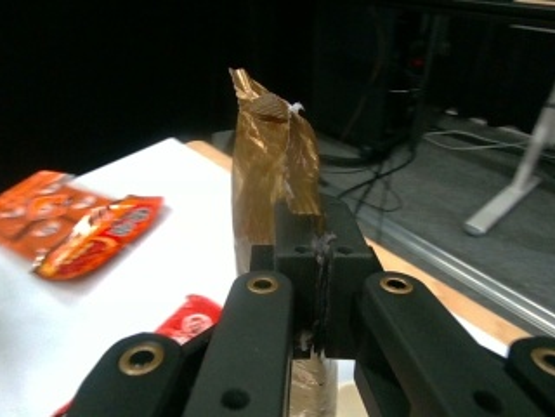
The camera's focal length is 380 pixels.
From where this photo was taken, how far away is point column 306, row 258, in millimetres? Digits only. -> 80
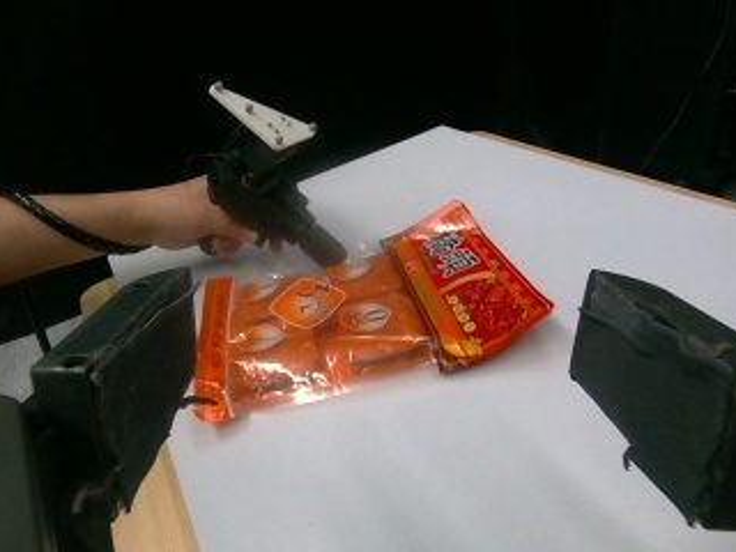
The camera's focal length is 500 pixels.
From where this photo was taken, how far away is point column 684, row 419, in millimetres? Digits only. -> 74
